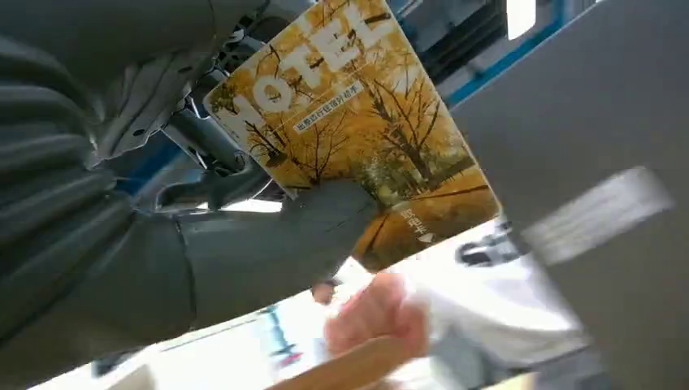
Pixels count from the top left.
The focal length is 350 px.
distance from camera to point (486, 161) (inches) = 9.2
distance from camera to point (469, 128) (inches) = 9.3
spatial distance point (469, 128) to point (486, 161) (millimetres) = 25
